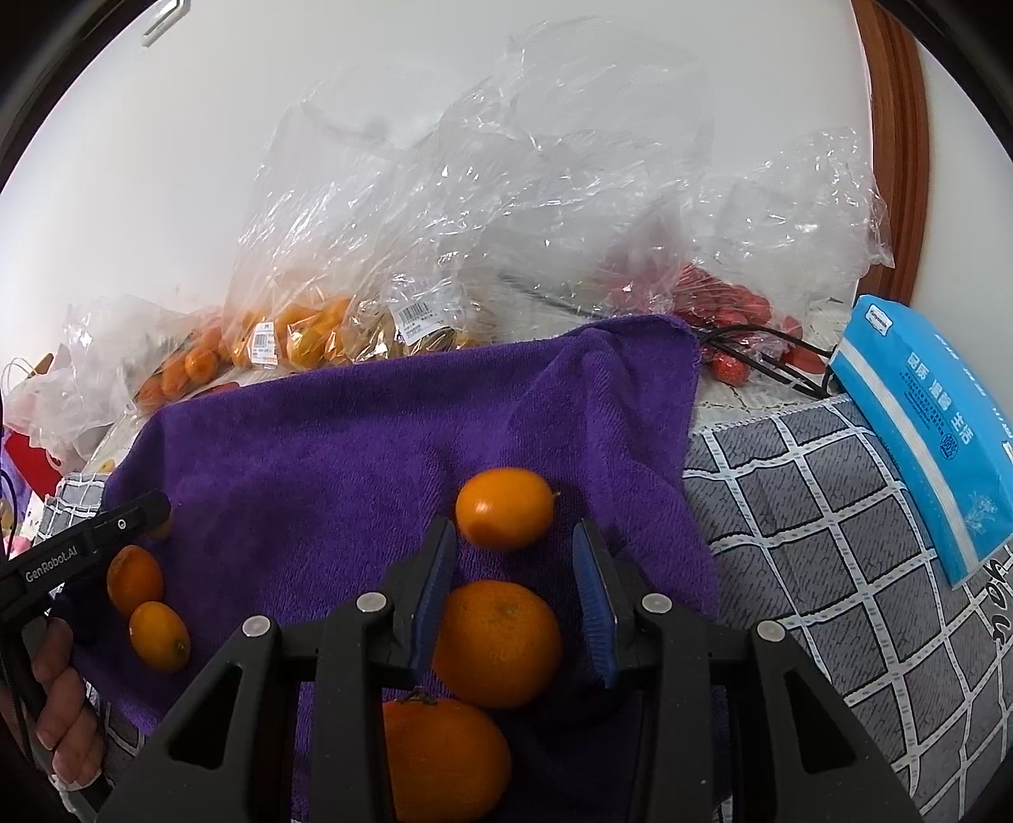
the kumquat at <504, 507> grip opening: 3.6 cm
the kumquat at <504, 507> z distance from camera: 13.0 cm
more distant: the mandarin at <497, 643> or the purple towel at <329, 444>: the purple towel
d(the purple towel at <329, 444>, the kumquat at <504, 507>): 13.1 cm
